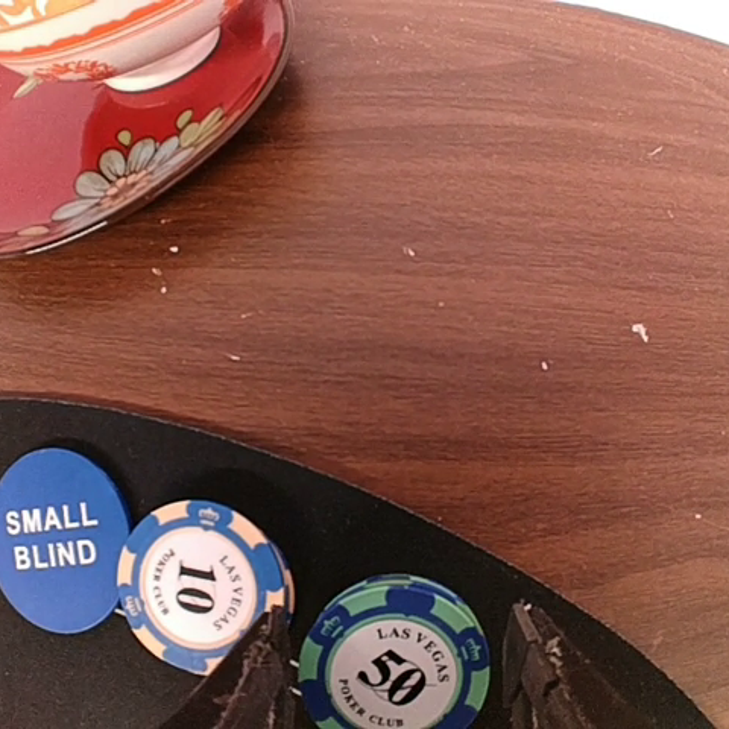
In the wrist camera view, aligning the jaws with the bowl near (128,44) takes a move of 2.8 inches to the left and 4.8 inches up.
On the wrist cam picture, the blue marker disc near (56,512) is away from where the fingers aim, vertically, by 0.3 inches up.
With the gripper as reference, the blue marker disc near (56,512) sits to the left.
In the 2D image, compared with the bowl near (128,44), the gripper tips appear lower.
